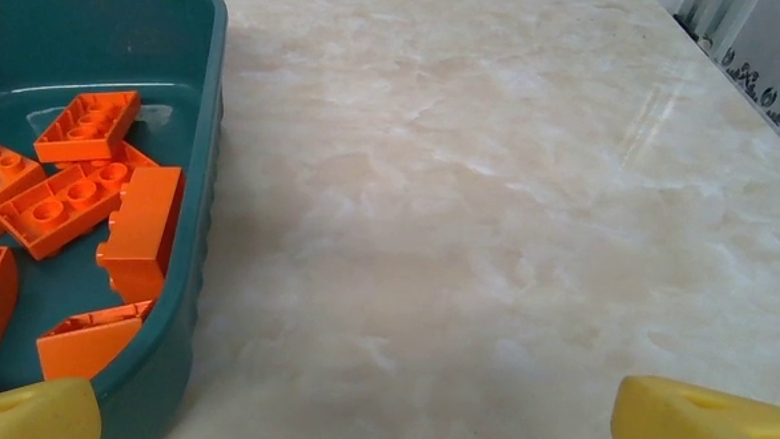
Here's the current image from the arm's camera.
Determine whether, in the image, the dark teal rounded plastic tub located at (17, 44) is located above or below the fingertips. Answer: Above
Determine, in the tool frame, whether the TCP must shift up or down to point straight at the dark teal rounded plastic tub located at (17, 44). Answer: Up
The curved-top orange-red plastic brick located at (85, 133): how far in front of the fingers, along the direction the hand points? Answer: ~165 mm
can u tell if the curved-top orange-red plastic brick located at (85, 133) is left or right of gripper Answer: Left
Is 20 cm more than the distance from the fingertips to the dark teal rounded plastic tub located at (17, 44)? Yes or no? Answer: No
